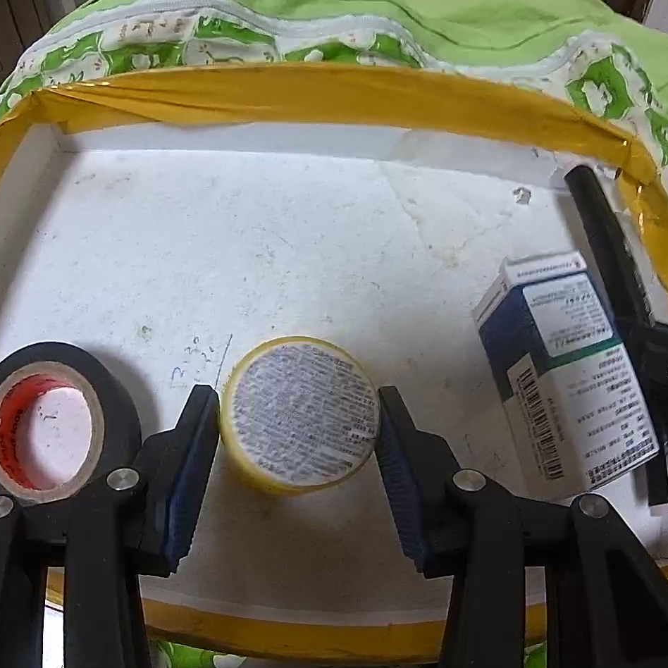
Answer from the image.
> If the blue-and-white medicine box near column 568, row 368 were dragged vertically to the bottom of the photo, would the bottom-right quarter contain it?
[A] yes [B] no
[A]
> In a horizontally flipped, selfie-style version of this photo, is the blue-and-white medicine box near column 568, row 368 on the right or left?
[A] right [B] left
[B]
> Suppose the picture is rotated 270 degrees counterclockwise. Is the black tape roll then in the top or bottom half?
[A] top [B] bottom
[A]
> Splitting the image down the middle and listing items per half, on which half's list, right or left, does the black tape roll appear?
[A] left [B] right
[A]
